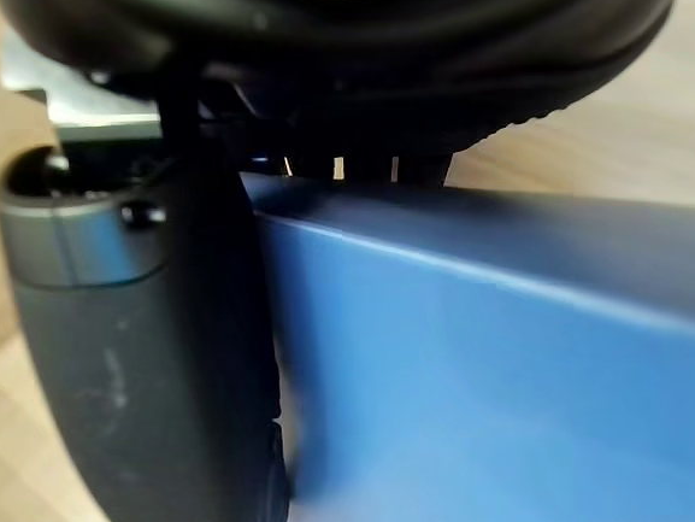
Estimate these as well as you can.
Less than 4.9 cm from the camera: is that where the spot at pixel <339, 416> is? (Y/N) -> N
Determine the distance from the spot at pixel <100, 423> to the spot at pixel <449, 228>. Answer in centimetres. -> 6.5 cm
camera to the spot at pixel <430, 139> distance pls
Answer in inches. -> 3.0 in
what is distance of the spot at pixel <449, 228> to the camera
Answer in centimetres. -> 6.0 cm
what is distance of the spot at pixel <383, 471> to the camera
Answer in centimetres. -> 7.6 cm
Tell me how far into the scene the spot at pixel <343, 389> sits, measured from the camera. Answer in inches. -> 2.9 in
